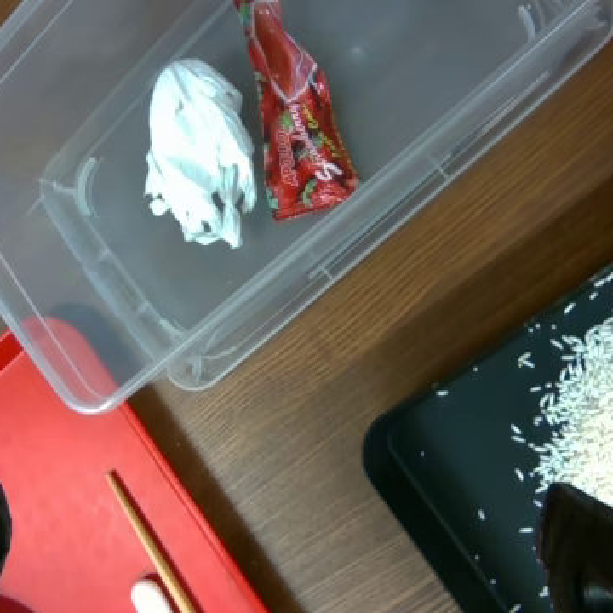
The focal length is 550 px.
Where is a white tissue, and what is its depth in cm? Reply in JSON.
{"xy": [200, 154], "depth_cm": 31.7}
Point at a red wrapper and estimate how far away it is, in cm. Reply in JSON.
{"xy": [309, 171], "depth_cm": 30.4}
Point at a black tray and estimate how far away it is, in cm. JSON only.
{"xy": [441, 453], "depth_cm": 30.6}
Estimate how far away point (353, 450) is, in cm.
32.3
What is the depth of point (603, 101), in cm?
28.3
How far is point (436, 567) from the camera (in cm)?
28.8
